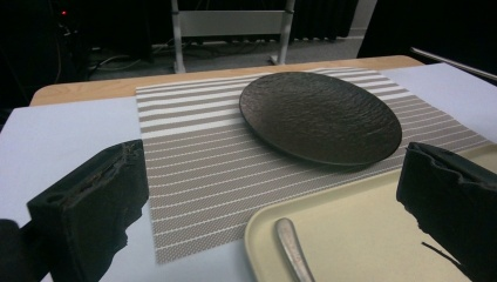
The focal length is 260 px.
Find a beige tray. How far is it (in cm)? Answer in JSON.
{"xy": [361, 236], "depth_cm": 22.0}
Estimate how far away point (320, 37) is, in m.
2.451
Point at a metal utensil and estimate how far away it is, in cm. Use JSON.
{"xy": [285, 228], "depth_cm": 21.4}
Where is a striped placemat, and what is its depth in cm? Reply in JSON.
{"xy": [219, 175], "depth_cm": 26.2}
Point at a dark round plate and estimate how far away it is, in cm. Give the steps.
Pixel: (311, 114)
Endpoints: (241, 94), (398, 142)
Size in pixels = sqrt((398 - 241)^2 + (142 - 94)^2) = 164 px
Physical size ≈ 20.1 cm
Distance from the camera = focal length * physical size / size in pixels = 260 * 20.1 / 164 = 31.9 cm
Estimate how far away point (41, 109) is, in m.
0.320
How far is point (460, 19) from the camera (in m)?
0.964
